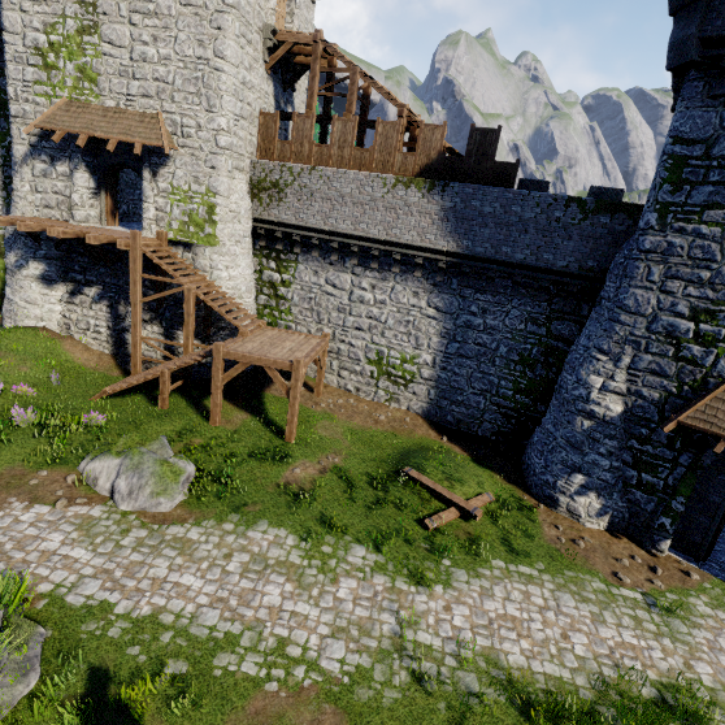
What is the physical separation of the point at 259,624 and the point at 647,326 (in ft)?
43.3

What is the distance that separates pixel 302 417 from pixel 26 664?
35.5ft

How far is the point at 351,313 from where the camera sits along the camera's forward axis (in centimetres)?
1929

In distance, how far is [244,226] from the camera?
1842 centimetres

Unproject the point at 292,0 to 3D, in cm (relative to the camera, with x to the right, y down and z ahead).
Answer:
(-347, -1816, 2018)

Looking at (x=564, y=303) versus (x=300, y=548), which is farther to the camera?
(x=564, y=303)

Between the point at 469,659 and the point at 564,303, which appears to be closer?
the point at 469,659

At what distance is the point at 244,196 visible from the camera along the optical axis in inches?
715

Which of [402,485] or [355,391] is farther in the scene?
[355,391]

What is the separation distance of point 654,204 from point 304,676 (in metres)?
14.9

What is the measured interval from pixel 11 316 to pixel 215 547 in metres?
17.1

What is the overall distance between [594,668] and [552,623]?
1136 millimetres

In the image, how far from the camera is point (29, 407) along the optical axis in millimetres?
14344

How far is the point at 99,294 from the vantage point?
19825 mm

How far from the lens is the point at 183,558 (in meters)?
10.6

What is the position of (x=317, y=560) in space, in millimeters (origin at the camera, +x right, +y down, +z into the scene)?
(-1141, 5078, 10985)

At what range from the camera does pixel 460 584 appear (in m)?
11.0

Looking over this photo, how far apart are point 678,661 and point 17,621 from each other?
14033 mm

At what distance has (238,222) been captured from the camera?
18184 millimetres

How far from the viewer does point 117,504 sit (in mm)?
11848

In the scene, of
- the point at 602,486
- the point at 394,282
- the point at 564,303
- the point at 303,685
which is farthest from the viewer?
the point at 394,282

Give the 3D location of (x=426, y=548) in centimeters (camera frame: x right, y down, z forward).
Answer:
(183, 525, 1195)

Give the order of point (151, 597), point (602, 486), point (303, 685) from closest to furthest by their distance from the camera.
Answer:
point (303, 685) → point (151, 597) → point (602, 486)
